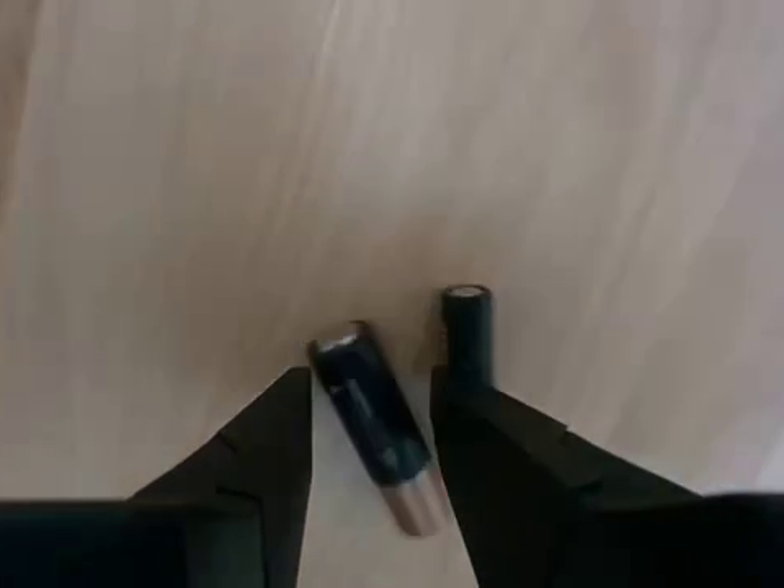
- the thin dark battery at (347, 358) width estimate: 1.3 centimetres.
